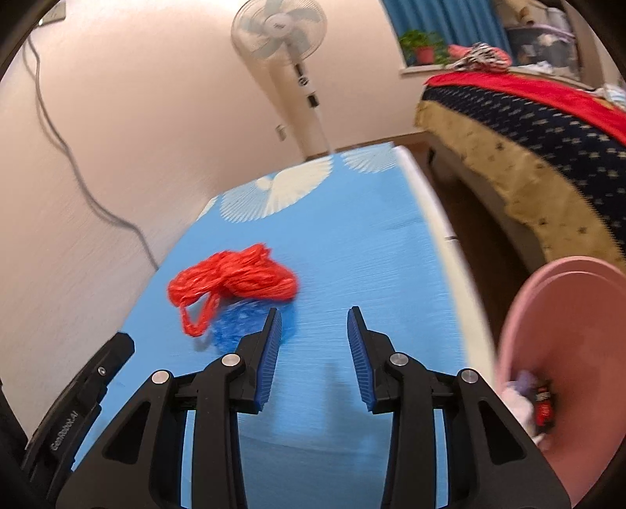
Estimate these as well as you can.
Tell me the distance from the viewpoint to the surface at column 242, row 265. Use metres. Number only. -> 0.236
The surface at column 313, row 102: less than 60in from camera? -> yes
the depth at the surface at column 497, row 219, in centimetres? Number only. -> 45.8
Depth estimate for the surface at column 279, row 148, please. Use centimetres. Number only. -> 110.9
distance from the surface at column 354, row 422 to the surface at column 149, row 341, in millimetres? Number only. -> 276
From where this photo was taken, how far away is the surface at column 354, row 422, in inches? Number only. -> 5.0
